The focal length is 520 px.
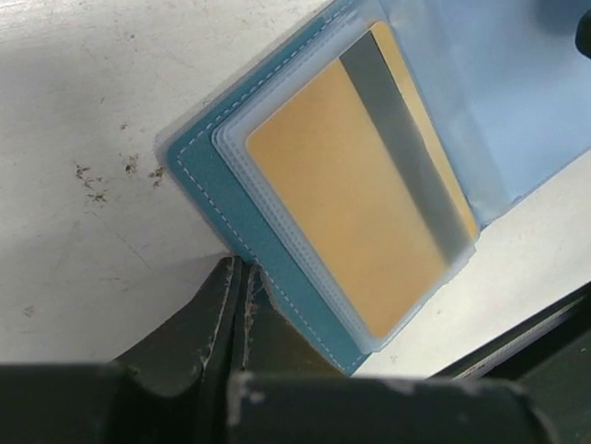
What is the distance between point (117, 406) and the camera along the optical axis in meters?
0.037

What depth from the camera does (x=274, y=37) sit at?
5.47 inches

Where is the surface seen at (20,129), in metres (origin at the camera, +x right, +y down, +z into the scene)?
(-0.062, -0.021, 0.113)

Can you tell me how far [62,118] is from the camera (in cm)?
11.7

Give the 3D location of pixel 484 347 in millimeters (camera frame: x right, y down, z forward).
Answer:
(80, 54, 228)

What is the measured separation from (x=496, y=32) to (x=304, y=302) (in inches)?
4.19

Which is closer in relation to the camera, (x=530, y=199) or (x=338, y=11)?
(x=338, y=11)

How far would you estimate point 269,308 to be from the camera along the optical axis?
106 mm

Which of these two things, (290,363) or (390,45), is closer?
(290,363)

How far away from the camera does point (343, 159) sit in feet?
0.511

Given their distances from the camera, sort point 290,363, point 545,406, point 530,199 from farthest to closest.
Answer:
point 545,406, point 530,199, point 290,363

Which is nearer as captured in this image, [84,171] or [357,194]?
[84,171]

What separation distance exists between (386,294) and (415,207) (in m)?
0.031

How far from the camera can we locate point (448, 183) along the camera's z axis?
0.593 feet

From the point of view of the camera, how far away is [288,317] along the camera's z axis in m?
0.165

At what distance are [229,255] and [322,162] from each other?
0.038m

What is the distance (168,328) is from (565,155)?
0.579ft

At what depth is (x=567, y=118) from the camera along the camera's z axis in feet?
0.656

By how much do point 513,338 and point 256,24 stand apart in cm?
18.3

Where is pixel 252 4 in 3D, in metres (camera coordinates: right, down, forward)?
(-0.011, -0.056, 0.133)

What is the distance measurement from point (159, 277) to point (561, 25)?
0.510ft

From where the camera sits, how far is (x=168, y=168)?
0.438 ft

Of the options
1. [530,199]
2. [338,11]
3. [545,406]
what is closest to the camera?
[338,11]
